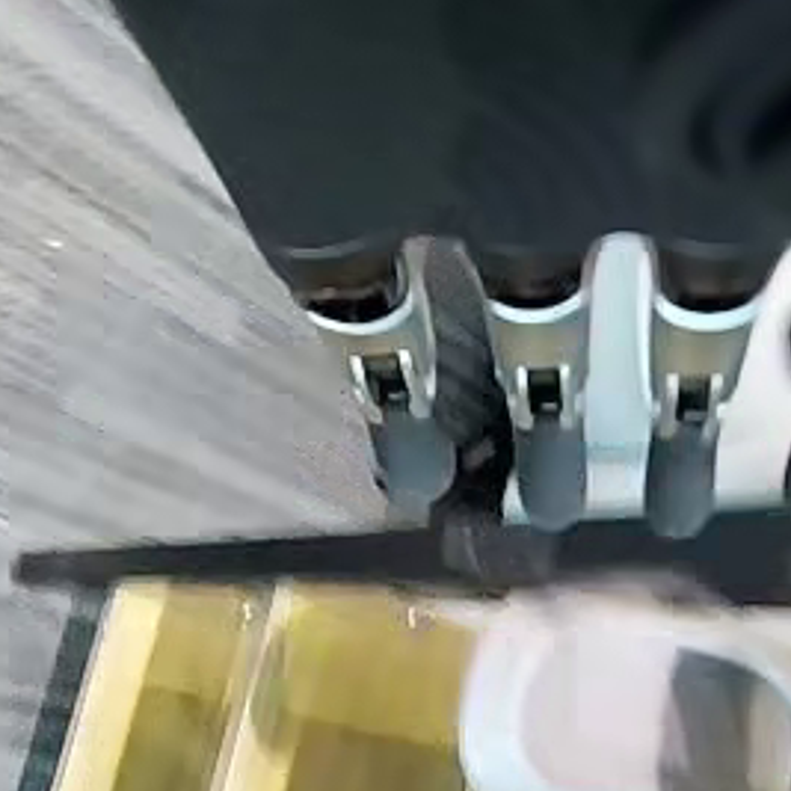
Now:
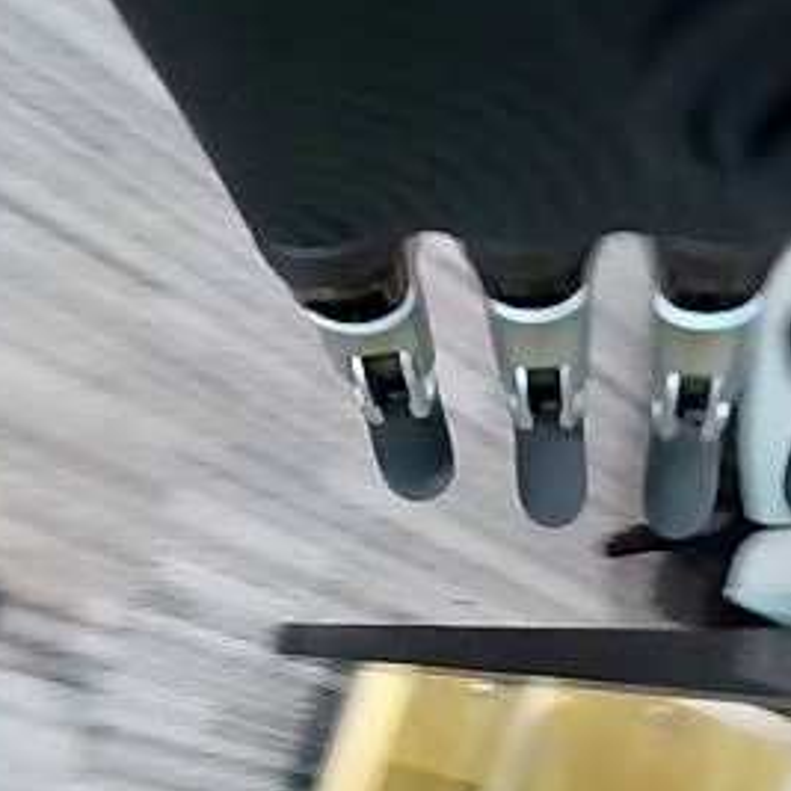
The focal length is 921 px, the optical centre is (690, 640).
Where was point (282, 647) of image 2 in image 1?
[25, 576]
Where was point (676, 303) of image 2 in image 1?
on the gripper
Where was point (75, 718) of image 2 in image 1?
out of view
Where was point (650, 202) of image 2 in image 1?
on the gripper
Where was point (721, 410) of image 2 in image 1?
on the gripper
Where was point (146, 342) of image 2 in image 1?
out of view
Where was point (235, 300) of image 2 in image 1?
out of view
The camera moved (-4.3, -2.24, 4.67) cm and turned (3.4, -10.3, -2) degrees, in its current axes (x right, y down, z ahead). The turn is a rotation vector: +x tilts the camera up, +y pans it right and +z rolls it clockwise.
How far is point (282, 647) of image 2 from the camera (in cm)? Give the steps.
Same point in image 1: (25, 576)
Lens distortion: small
Without the rotation = (25, 576) rotated by (-3.4, 10.3, 2) degrees = (253, 617)
Disparity in y = 617 − 647 = -30 px
Pixels from centre = 617 − 640 = -23 px
Depth = (focal length × move down − pixels from centre × move ahead) ÷ disparity = (921 × (-2.24) − (-23) × 4.67) ÷ (-30) = (-2063.04 − (-107.41)) ÷ (-30) = -1955.63 ÷ (-30) = 65.2 cm
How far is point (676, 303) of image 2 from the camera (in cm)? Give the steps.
Same point in image 1: it moves with the camera, so can't triangulate
Estimated depth ≈ 13.9 cm
